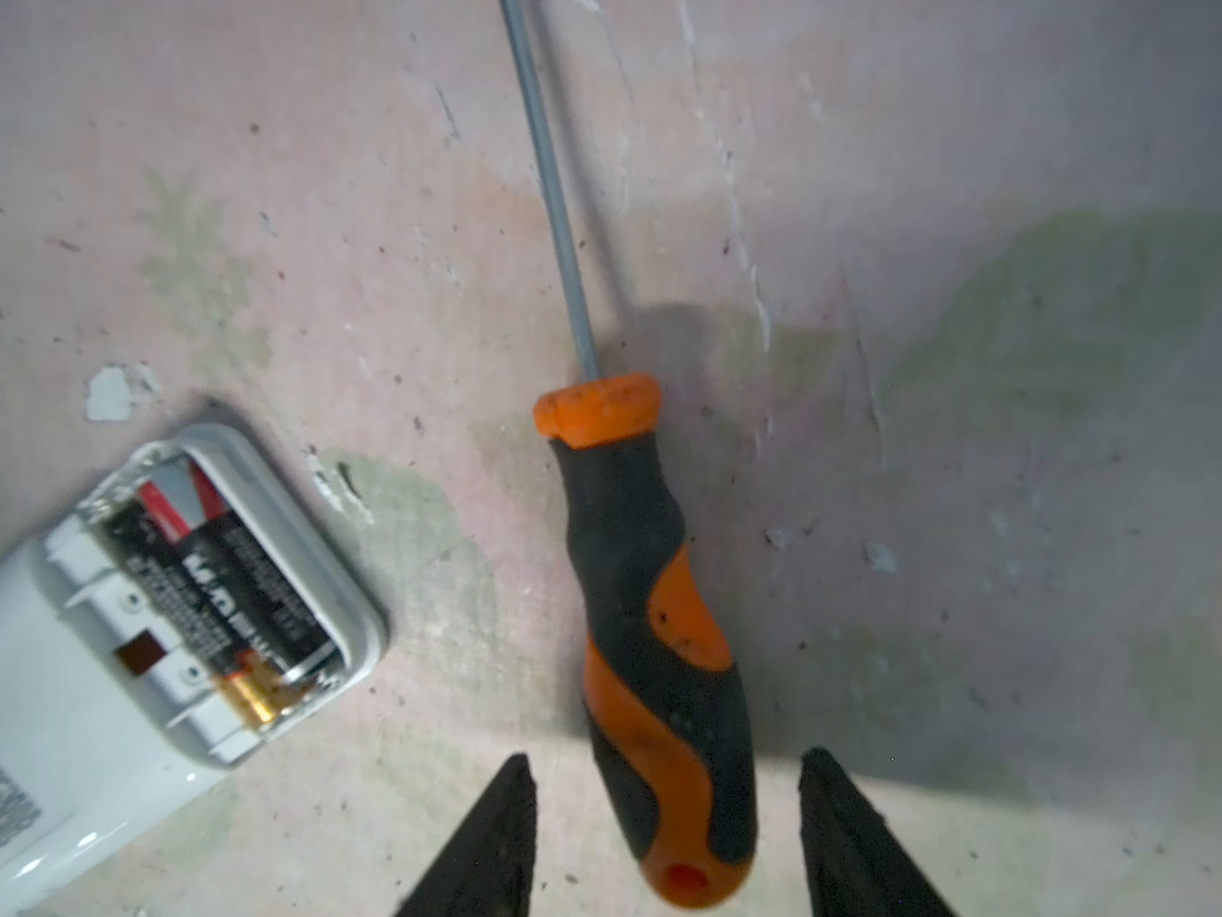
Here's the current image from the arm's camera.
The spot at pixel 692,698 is 21 mm above the table.
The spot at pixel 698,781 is 24 mm above the table.
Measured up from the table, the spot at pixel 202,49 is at 0 mm.
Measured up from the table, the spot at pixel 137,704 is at 17 mm.
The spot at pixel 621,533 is 16 mm above the table.
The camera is 91 mm above the table.
